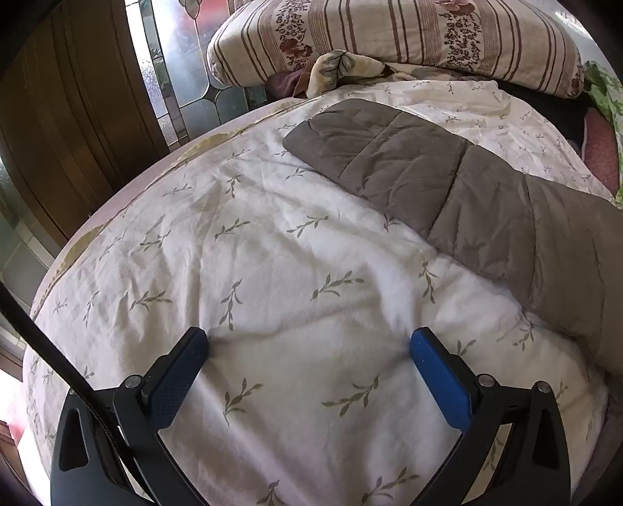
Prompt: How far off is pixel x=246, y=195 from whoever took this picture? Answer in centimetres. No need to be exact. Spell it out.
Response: fifteen centimetres

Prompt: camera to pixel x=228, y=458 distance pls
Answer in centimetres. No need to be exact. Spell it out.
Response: six centimetres

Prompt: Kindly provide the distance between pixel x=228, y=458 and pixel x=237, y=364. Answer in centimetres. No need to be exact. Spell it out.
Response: four centimetres

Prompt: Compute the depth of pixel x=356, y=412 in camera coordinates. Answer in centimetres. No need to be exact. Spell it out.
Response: seven centimetres

